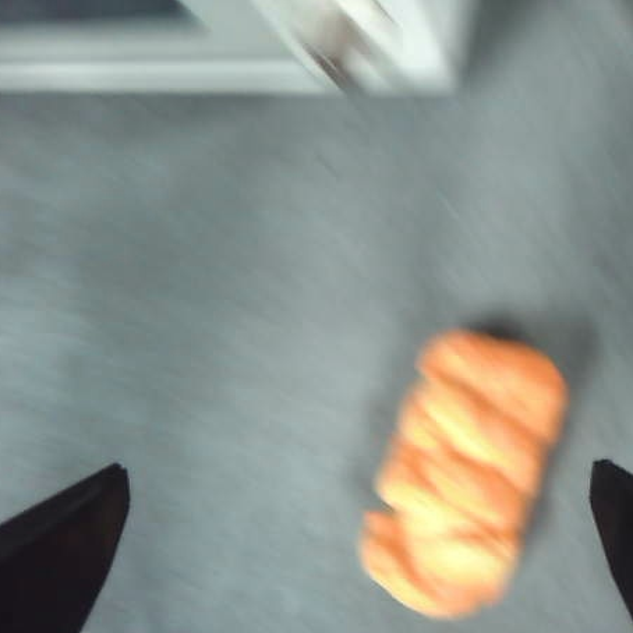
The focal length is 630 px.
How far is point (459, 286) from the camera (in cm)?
28.2
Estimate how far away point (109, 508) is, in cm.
11.4
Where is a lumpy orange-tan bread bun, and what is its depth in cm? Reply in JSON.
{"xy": [478, 427], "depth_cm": 24.0}
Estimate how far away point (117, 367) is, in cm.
33.4
